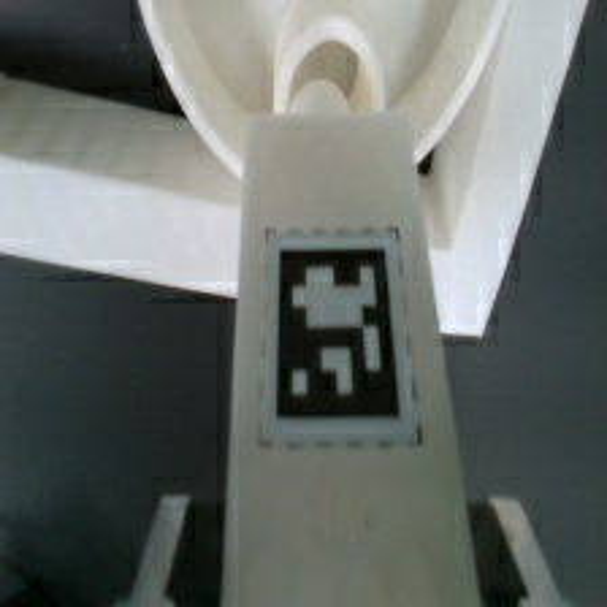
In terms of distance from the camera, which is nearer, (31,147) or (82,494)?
(31,147)

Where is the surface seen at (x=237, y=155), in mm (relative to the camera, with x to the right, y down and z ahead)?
(-21, -24, 126)

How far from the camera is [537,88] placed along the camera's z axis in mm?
122

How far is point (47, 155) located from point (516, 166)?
0.462 ft

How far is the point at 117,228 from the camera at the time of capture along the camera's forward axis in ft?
0.435

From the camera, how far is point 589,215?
0.173m

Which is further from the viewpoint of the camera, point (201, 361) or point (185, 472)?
point (185, 472)

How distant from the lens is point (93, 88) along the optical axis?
148 millimetres

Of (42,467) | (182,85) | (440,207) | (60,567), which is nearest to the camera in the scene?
(182,85)

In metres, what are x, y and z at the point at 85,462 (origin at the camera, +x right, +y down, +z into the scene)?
(-0.110, 0.045, 0.212)

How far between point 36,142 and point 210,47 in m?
0.055

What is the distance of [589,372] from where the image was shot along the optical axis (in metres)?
0.202

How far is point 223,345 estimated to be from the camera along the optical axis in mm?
190

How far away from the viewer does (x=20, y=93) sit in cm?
14.1

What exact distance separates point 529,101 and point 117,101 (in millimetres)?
133

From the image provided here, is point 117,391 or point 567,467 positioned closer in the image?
point 117,391

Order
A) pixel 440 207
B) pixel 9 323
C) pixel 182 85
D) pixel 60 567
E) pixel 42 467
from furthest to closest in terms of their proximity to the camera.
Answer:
pixel 60 567 → pixel 42 467 → pixel 9 323 → pixel 440 207 → pixel 182 85

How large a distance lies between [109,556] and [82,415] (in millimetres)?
63

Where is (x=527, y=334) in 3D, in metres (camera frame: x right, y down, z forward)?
(0.099, 0.009, 0.193)

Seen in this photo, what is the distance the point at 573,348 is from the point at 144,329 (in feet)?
0.631

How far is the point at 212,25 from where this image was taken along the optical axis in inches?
5.21

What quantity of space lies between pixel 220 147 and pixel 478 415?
15.0 centimetres

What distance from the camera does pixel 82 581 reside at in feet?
0.808
